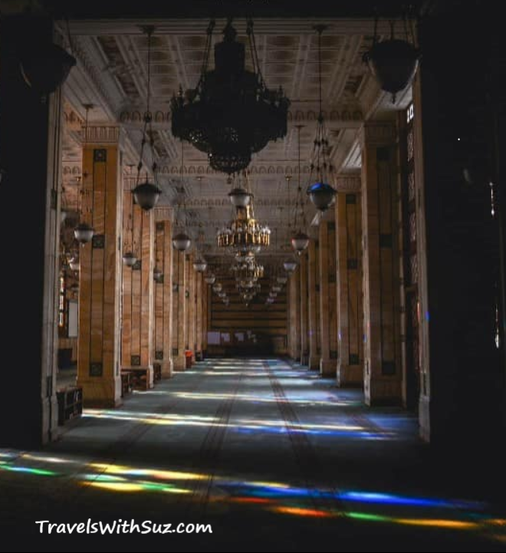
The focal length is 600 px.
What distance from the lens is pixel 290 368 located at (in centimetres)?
2570

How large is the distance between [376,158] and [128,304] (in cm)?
796

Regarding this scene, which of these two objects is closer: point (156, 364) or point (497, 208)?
point (497, 208)

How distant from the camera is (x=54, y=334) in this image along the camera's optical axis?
814 centimetres

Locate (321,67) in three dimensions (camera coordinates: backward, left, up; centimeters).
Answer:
(-1067, -121, 369)

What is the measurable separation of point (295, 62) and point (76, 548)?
8786mm

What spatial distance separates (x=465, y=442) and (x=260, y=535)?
4025 mm

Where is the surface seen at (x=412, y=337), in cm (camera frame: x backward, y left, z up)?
(-1132, -299, -114)

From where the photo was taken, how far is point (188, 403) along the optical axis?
12.4 metres

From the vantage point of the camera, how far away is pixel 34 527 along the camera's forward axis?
425 cm

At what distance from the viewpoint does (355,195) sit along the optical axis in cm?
1608

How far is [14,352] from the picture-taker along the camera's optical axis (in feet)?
25.3

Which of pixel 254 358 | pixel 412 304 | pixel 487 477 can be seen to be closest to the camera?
pixel 487 477

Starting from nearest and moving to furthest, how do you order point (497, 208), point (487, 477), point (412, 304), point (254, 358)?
point (487, 477) < point (497, 208) < point (412, 304) < point (254, 358)

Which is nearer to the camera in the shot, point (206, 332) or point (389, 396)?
point (389, 396)

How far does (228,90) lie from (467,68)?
383cm

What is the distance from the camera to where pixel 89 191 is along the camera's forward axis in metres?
12.2

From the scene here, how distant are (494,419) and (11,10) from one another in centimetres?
801

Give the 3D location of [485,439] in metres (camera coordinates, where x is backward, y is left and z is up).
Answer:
(-7.14, -2.75, -1.92)

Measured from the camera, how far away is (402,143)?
1168cm

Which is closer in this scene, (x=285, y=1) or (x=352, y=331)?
(x=285, y=1)

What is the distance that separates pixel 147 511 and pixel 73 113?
395 inches

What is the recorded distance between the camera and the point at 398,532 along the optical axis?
4164 mm
